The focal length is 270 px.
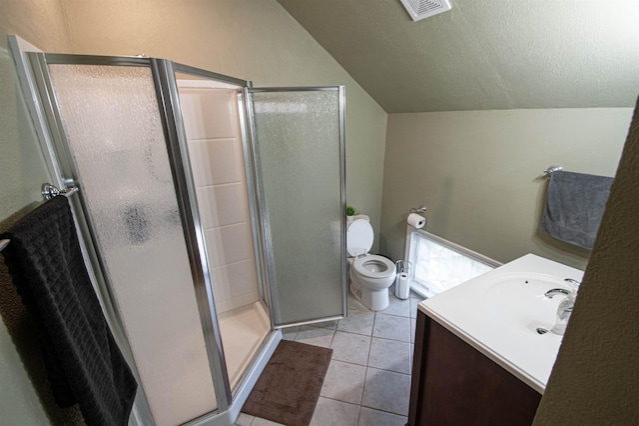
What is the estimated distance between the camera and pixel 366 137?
8.48 feet

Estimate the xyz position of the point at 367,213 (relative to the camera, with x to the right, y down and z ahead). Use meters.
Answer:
(0.52, 0.01, 2.83)

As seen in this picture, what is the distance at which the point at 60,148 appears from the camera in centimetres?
91

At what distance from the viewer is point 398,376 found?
71.7 inches

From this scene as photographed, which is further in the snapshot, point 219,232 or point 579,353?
point 219,232

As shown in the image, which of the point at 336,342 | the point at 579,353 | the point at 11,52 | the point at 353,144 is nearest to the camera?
the point at 579,353

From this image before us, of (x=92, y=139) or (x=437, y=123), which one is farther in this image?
(x=437, y=123)

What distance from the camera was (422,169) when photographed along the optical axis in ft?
7.73

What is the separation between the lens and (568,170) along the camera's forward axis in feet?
4.89

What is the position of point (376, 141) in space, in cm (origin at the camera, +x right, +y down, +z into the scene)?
(58, -72, 266)

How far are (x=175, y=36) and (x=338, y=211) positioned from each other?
149cm

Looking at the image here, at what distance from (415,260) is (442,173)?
3.10 feet

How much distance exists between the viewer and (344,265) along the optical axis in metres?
2.08

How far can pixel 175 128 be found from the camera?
1107 millimetres

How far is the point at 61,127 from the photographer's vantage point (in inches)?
35.8

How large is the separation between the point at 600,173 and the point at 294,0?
206cm

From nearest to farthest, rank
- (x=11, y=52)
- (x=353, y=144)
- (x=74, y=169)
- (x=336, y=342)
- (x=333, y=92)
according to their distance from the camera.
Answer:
1. (x=11, y=52)
2. (x=74, y=169)
3. (x=333, y=92)
4. (x=336, y=342)
5. (x=353, y=144)

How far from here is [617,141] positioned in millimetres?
1301

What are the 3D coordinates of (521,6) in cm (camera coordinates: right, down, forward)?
(84, -86, 110)

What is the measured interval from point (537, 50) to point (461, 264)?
5.26ft

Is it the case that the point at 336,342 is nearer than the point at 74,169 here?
No

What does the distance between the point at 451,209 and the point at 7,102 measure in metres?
2.45

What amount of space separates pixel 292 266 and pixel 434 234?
4.32 ft
